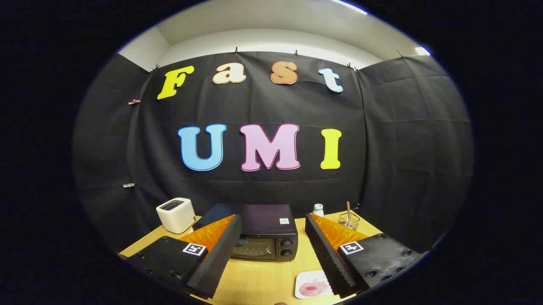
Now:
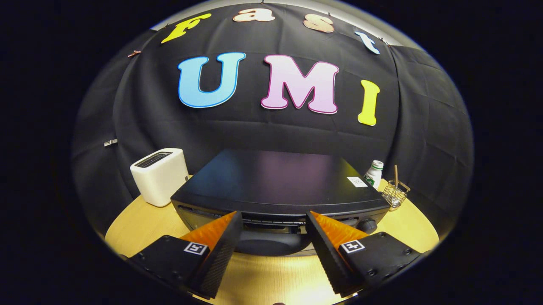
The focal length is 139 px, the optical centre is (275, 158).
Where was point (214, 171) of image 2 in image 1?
[210, 216]
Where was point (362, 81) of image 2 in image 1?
[322, 131]
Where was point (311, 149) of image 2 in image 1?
[283, 196]
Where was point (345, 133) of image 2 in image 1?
[310, 180]
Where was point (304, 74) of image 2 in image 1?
[270, 140]
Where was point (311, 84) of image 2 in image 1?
[276, 147]
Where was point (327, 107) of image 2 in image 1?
[291, 164]
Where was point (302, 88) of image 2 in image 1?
[269, 152]
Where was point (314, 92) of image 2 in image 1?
[280, 154]
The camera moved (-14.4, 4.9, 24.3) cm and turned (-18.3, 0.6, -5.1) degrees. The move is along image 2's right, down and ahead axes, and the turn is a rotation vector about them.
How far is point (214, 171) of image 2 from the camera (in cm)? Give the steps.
Match in image 1: (210, 216)
Lens distortion: too large to triangulate
Depth ≈ 22.5 cm
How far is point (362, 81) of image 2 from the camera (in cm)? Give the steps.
Match in image 1: (322, 131)
Lens distortion: too large to triangulate
Depth ≈ 54.7 cm
